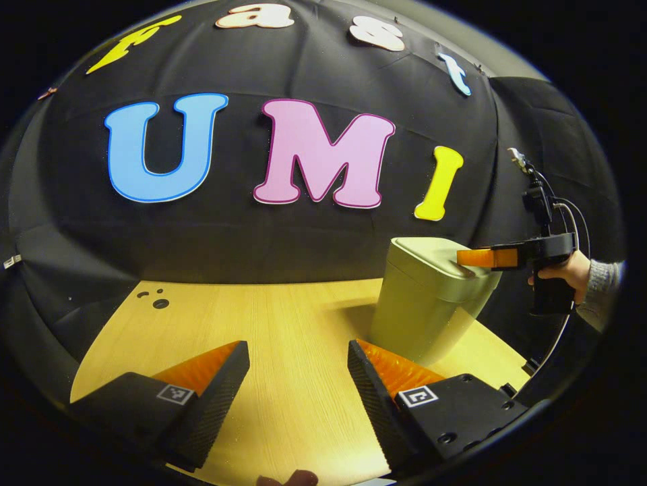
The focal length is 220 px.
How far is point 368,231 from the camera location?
2.097 ft

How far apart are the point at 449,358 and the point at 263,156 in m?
0.729

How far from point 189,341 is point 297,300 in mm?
342

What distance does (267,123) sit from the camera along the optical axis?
40.2 centimetres

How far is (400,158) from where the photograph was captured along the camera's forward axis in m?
0.525

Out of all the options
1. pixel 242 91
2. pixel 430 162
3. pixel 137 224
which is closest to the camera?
pixel 242 91

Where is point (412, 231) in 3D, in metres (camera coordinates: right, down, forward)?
(0.295, -0.042, 0.670)

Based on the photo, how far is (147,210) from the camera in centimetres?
40.9

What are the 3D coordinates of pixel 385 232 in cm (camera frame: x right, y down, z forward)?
(19.4, -3.7, 65.0)

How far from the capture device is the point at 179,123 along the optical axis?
0.319 metres

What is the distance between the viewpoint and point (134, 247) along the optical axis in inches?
17.80

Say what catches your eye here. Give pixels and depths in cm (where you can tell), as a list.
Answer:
- grey sleeve [602, 287]
- lid [430, 255]: 34.0 cm
- wooden table [282, 317]: 54.5 cm

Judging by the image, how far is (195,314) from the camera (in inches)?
19.18

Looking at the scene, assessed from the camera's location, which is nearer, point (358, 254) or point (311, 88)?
point (311, 88)

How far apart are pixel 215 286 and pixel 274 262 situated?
23.1 cm

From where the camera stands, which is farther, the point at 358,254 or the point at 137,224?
the point at 358,254

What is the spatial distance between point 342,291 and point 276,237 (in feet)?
1.001

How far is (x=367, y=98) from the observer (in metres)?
0.437
